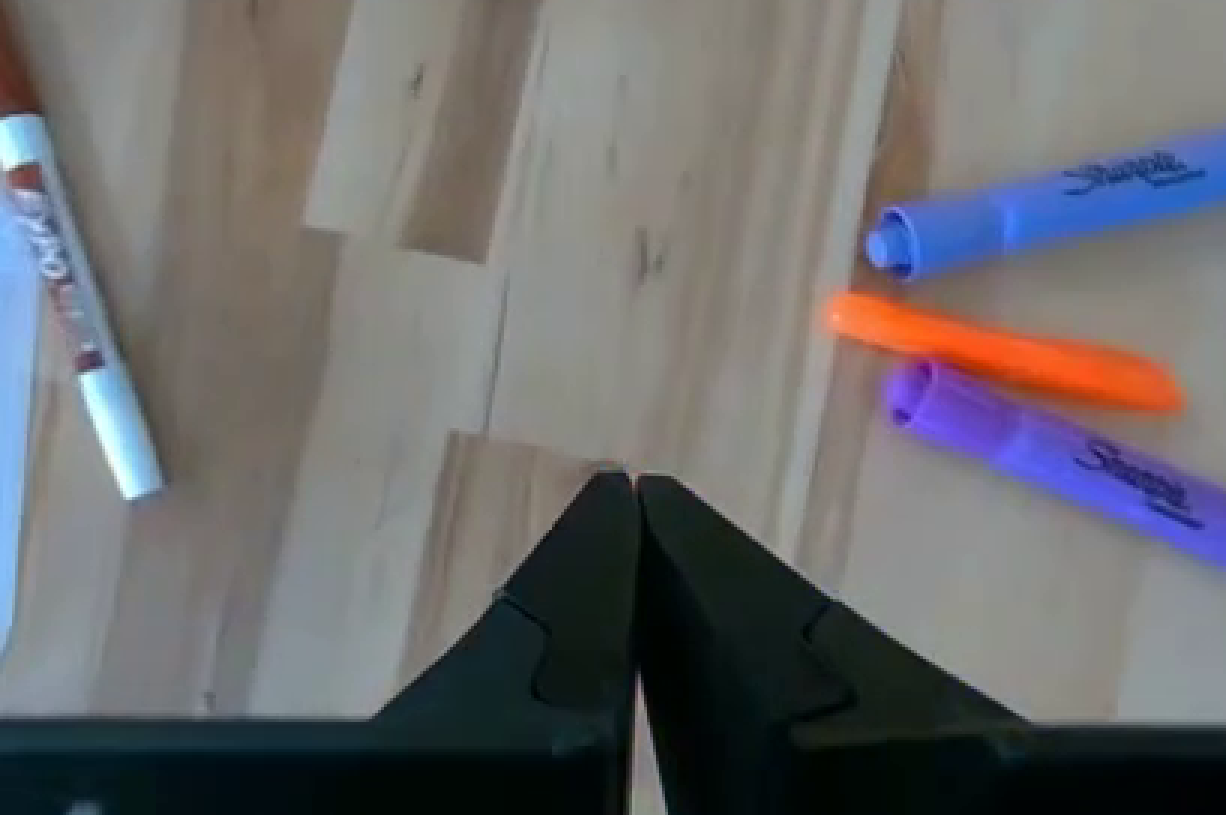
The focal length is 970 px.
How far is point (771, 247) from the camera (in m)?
0.24
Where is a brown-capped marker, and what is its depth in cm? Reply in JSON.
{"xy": [46, 217], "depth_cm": 22.0}
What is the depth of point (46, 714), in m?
0.23
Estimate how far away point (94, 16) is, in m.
0.23
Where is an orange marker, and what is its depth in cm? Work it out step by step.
Pixel: (1008, 352)
Endpoints: (829, 316), (1185, 396)
Apparent span = √((1185 - 829)² + (396 - 316)²) = 365 px
True span ≈ 9.1 cm
Distance from the camera = focal length · true span / apparent span = 970 · 9.1 / 365 = 24.2 cm
